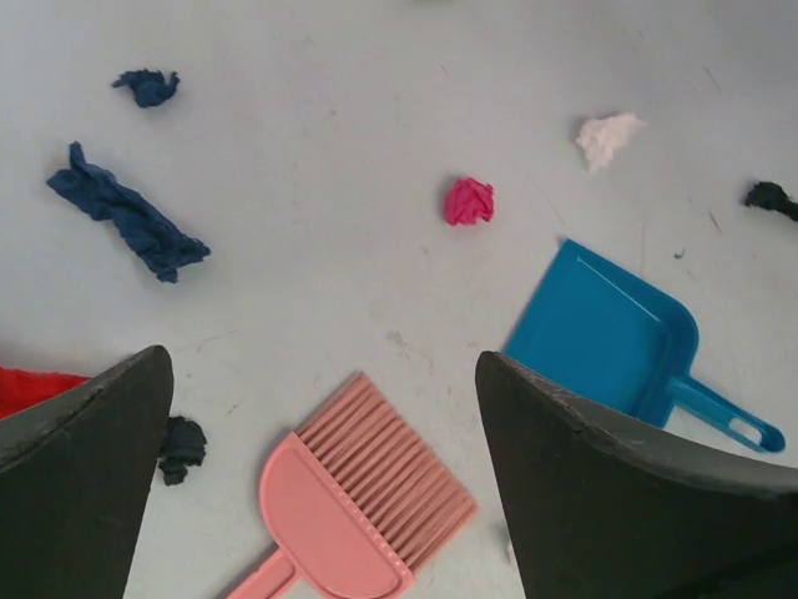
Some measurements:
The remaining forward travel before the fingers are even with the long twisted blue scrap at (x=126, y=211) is 0.21 metres.
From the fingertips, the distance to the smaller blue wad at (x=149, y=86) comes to 0.35 metres.
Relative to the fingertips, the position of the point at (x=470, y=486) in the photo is lower.
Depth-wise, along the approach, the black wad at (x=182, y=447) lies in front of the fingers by 0.06 metres.
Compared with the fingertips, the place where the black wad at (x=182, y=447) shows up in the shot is lower.
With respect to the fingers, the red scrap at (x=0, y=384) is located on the left.
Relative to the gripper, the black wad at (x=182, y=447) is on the left.
